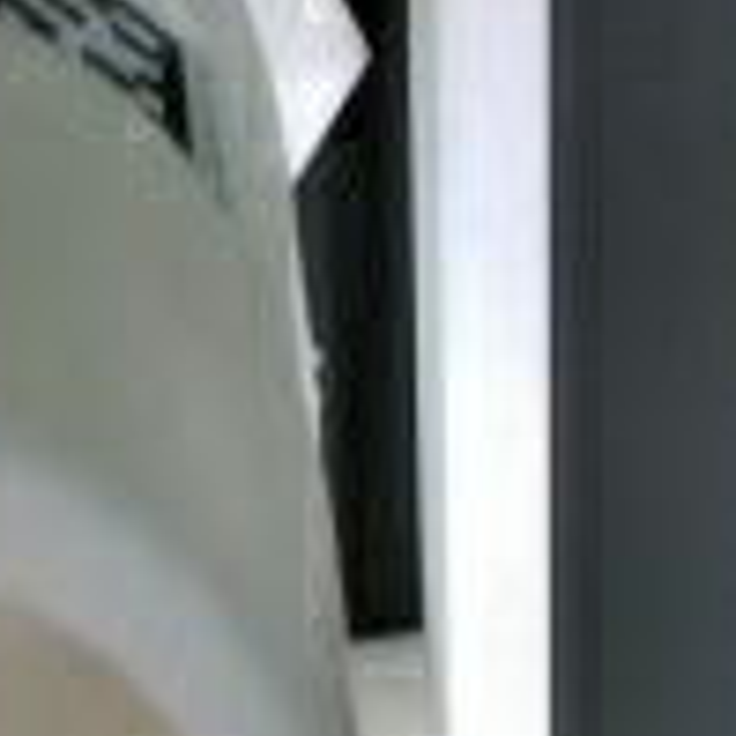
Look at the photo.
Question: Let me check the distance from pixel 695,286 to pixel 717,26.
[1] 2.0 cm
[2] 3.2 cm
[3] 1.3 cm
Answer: [2]

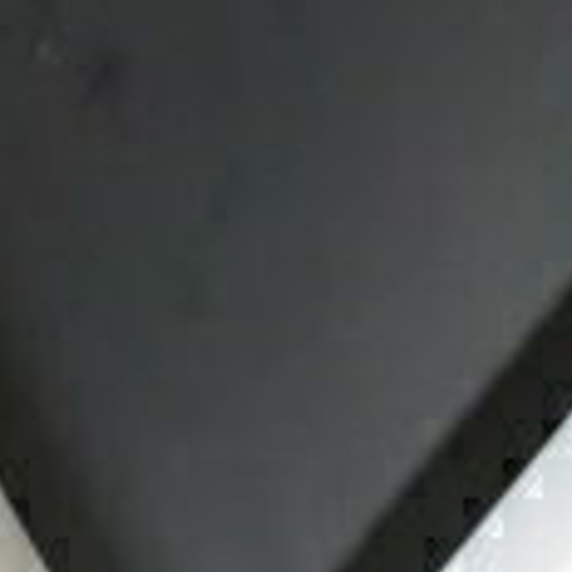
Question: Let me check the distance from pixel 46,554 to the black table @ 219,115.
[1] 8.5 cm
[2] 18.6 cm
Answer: [1]

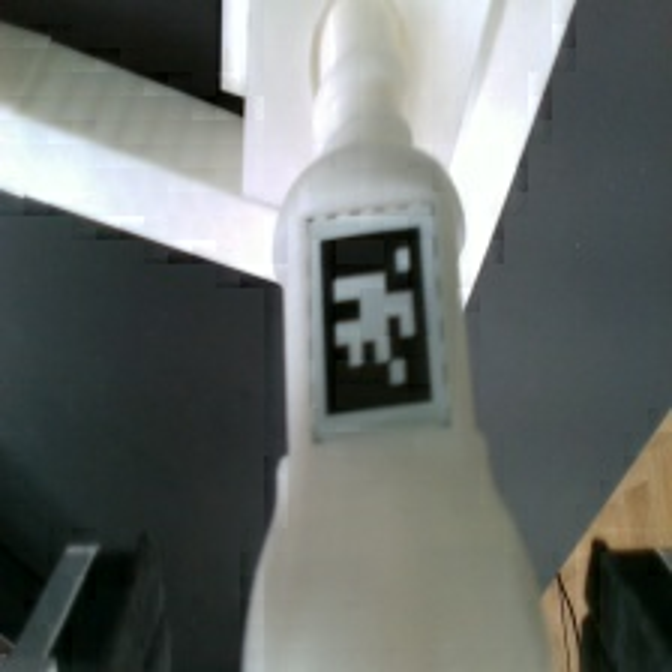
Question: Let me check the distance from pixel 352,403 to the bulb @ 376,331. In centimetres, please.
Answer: 1.0 cm.

